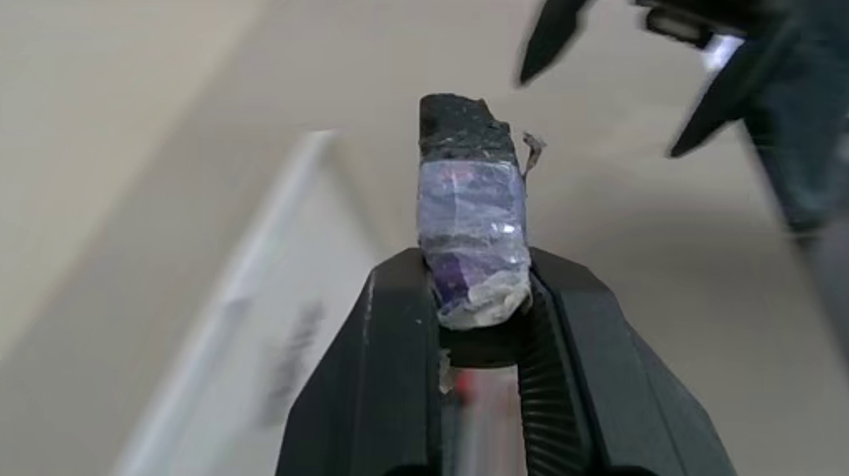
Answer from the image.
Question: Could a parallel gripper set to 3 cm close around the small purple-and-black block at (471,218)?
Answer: yes

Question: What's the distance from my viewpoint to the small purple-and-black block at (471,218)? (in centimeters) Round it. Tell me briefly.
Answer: Somewhere near 9 cm.

